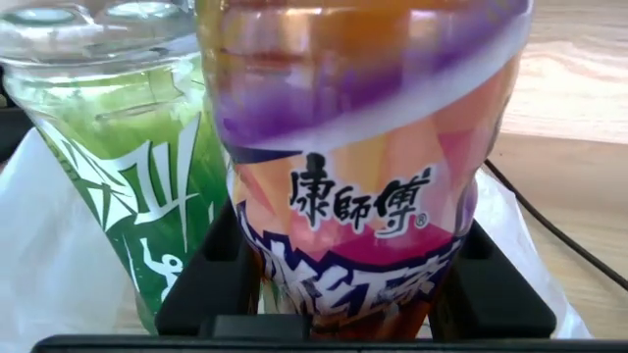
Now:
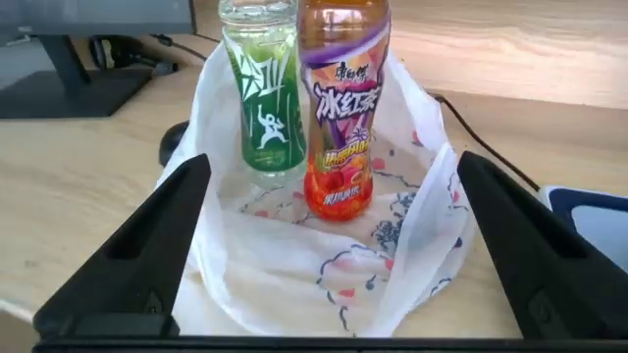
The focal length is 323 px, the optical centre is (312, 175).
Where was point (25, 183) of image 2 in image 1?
out of view
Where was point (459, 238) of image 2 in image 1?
out of view
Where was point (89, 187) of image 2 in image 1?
out of view
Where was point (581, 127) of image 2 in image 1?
out of view
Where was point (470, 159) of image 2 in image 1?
on the gripper
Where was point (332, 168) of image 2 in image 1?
out of view
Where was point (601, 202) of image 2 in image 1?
out of view
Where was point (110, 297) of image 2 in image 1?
on the gripper
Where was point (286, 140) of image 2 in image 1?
hidden
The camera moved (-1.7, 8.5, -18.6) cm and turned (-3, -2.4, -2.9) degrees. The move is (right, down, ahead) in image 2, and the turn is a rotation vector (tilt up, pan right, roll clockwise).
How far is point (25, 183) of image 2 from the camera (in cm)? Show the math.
Match in image 1: out of view, so can't triangulate
Depth ≈ 37.1 cm
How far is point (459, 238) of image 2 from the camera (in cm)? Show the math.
Match in image 1: out of view, so can't triangulate
Depth ≈ 27.1 cm
